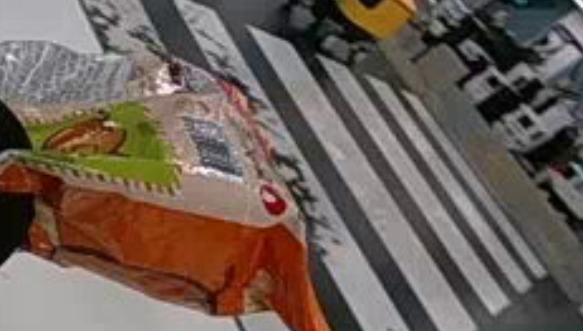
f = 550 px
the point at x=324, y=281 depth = 2.3 metres
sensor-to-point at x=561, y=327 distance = 4.9 metres
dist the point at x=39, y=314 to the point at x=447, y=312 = 3.1 metres
